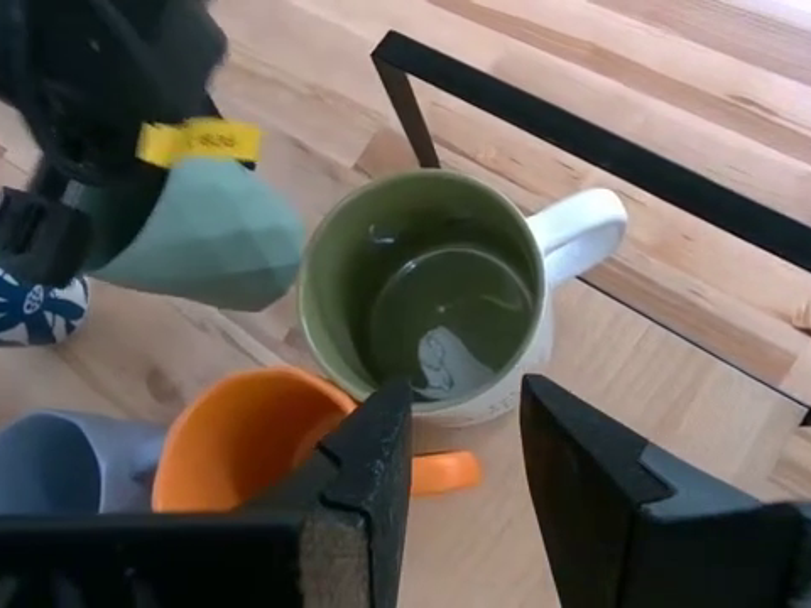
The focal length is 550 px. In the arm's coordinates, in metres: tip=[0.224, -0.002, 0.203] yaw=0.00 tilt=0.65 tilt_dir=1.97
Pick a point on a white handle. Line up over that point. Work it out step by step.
White handle: pixel (578, 228)
Spot straight below the gripper: (545, 421)
Gap right in the picture ≈ 0.024 m
Gap up in the picture ≈ 0.068 m
Picture right, in the arm's axes = (cos(yaw), sin(yaw)) = (cos(0.00), sin(0.00)) = (1.000, 0.000)
Picture up, in the arm's axes = (-sin(yaw), cos(yaw)) = (0.000, 1.000)
Move = gap right * picture right + gap up * picture up = 0.024 * (1.000, 0.000) + 0.068 * (0.000, 1.000) = (0.024, 0.068) m
New position = tip + move = (0.224, -0.002) + (0.024, 0.068) = (0.248, 0.066) m
Distance to move = sqrt(0.024^2 + 0.068^2) = 0.072 m
Already lined up (within 0.02 m)? 0.072 >= 0.02, so no
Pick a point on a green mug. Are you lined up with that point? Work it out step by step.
Green mug: pixel (431, 272)
Spot straight below the gripper: (545, 421)
Gap right in the picture ≈ -0.052 m
Gap up in the picture ≈ 0.077 m
Picture right, in the arm's axes = (cos(yaw), sin(yaw)) = (cos(0.00), sin(0.00)) = (1.000, 0.000)
Picture up, in the arm's axes = (-sin(yaw), cos(yaw)) = (0.000, 1.000)
Move = gap right * picture right + gap up * picture up = -0.052 * (1.000, 0.000) + 0.077 * (0.000, 1.000) = (-0.052, 0.077) m
New position = tip + move = (0.224, -0.002) + (-0.052, 0.077) = (0.172, 0.075) m
Distance to move = sqrt((-0.052)^2 + 0.077^2) = 0.093 m
Lined up (within 0.02 m)? 0.093 >= 0.02, so no
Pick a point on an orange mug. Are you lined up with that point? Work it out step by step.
Orange mug: pixel (247, 431)
Spot straight below the gripper: (545, 421)
Gap right in the picture ≈ -0.120 m
Gap up in the picture ≈ -0.007 m
Picture right, in the arm's axes = (cos(yaw), sin(yaw)) = (cos(0.00), sin(0.00)) = (1.000, 0.000)
Picture up, in the arm's axes = (-sin(yaw), cos(yaw)) = (0.000, 1.000)
Move = gap right * picture right + gap up * picture up = -0.120 * (1.000, 0.000) + (-0.007) * (0.000, 1.000) = (-0.120, -0.007) m
New position = tip + move = (0.224, -0.002) + (-0.120, -0.007) = (0.104, -0.009) m
Distance to move = sqrt((-0.120)^2 + (-0.007)^2) = 0.120 m
Lined up (within 0.02 m)? 0.120 >= 0.02, so no
